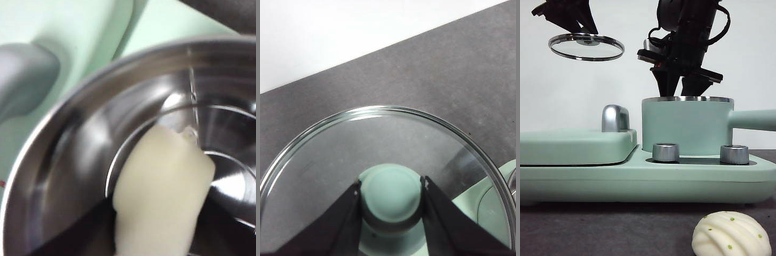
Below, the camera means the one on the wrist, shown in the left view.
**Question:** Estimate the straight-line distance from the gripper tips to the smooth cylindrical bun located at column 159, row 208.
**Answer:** 3.1 centimeters

